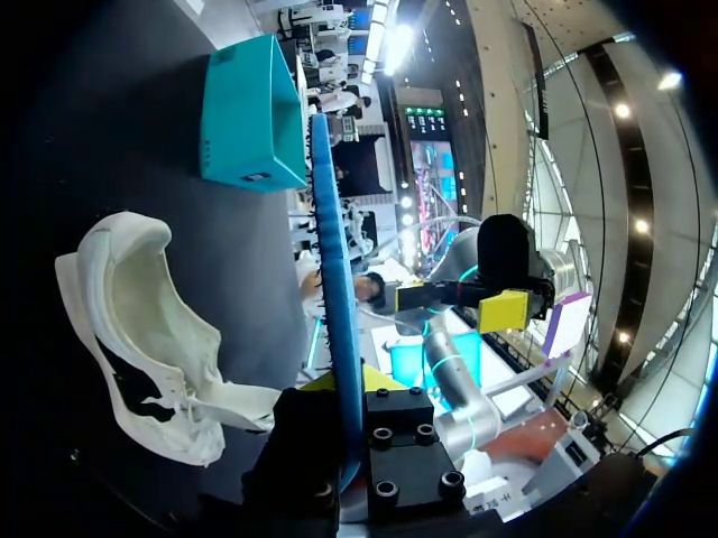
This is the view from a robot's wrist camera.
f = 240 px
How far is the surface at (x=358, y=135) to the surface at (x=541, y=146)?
477.9 centimeters.

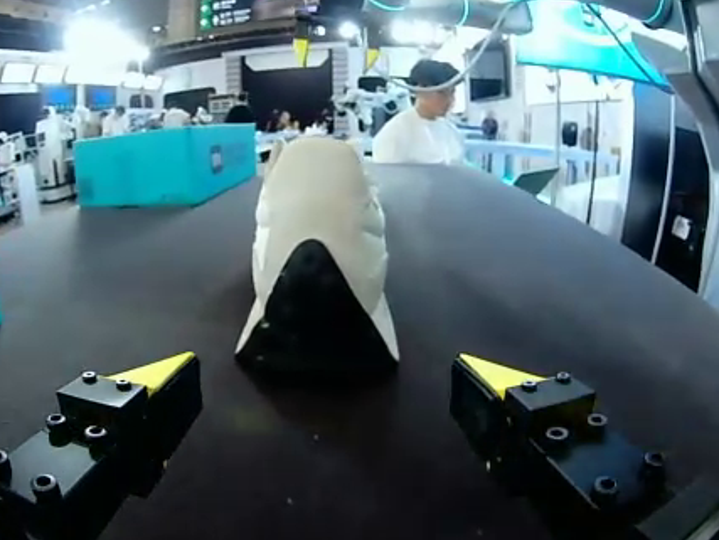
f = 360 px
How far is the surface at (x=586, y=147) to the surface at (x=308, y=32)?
366.8 centimeters.

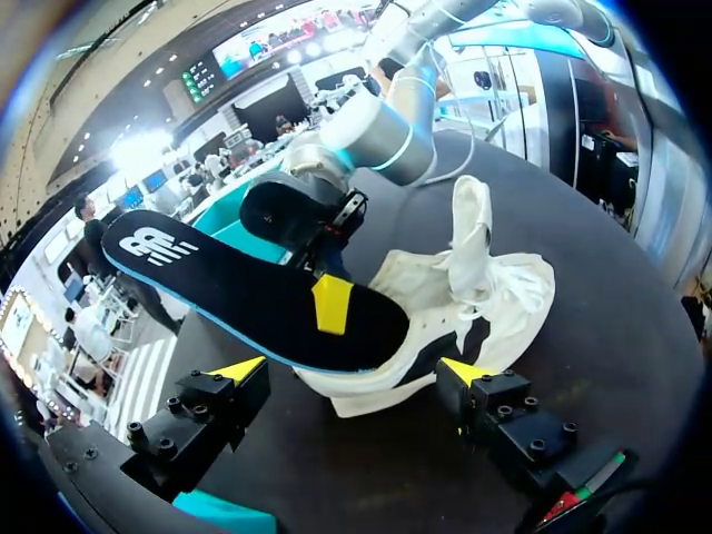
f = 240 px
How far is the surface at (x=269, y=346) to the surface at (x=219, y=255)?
6.8 centimeters.

